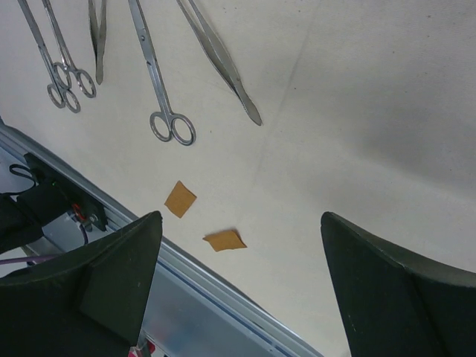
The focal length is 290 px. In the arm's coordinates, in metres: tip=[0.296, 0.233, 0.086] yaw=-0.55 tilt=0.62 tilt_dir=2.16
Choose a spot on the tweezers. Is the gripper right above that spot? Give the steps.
Tweezers: pixel (216, 51)
Where the gripper would land: (299, 156)
Gap right in the image ≈ -0.062 m
Gap up in the image ≈ 0.061 m
Image right, in the arm's axes = (cos(yaw), sin(yaw)) = (cos(-0.55), sin(-0.55)) = (0.853, -0.523)
Image up, in the arm's axes = (-sin(yaw), cos(yaw)) = (0.523, 0.853)
Move = gap right × image right + gap up × image up = -0.062 × (0.853, -0.523) + 0.061 × (0.523, 0.853) = (-0.021, 0.084) m
New position = tip + move = (0.296, 0.233) + (-0.021, 0.084) = (0.275, 0.317) m
Distance to move = √((-0.021)² + 0.084²) = 0.087 m
Lined up (within 0.02 m)? 0.087 ≥ 0.02, so no
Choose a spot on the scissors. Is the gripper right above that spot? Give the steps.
Scissors: pixel (166, 114)
Where the gripper would land: (299, 156)
Gap right in the image ≈ -0.124 m
Gap up in the image ≈ 0.001 m
Image right, in the arm's axes = (cos(yaw), sin(yaw)) = (cos(-0.55), sin(-0.55)) = (0.853, -0.523)
Image up, in the arm's axes = (-sin(yaw), cos(yaw)) = (0.523, 0.853)
Move = gap right × image right + gap up × image up = -0.124 × (0.853, -0.523) + 0.001 × (0.523, 0.853) = (-0.105, 0.066) m
New position = tip + move = (0.296, 0.233) + (-0.105, 0.066) = (0.191, 0.299) m
Distance to move = √((-0.105)² + 0.066²) = 0.124 m
Lined up (within 0.02 m)? 0.124 ≥ 0.02, so no
